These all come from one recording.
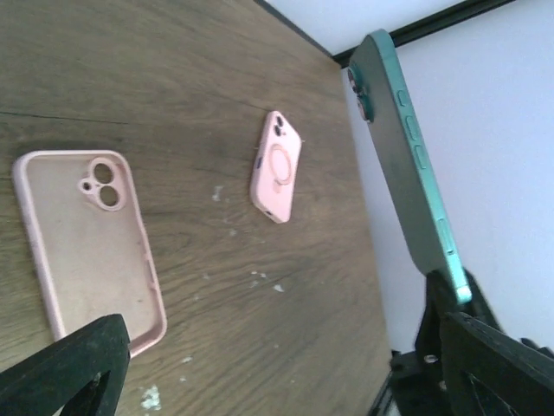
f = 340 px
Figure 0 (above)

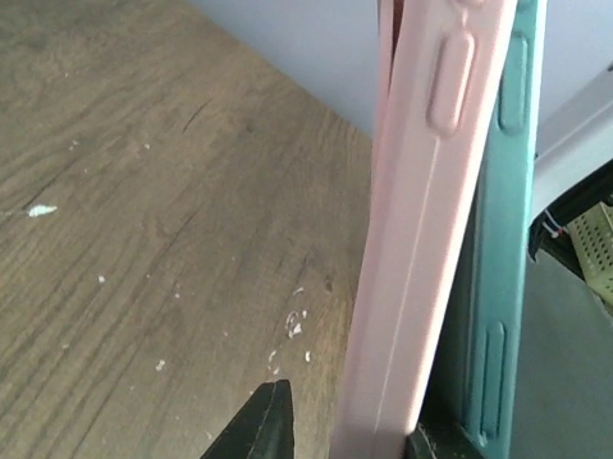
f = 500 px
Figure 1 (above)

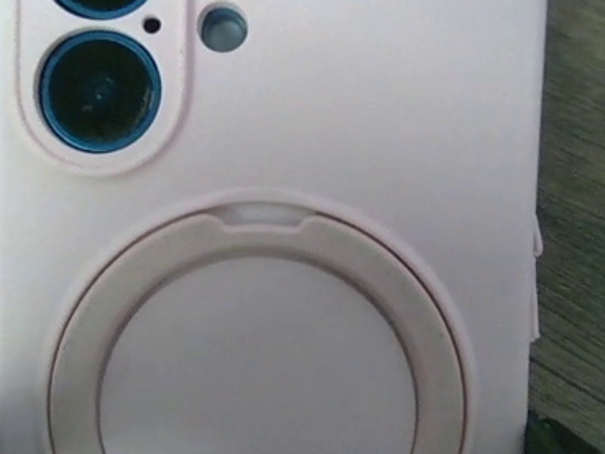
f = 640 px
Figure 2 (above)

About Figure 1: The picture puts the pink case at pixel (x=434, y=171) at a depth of 73 millimeters.
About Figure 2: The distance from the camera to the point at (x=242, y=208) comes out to 83 millimeters.
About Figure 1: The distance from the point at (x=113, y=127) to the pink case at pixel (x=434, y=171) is 457 millimeters.
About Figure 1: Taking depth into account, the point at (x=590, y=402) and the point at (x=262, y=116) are 573 millimeters apart.
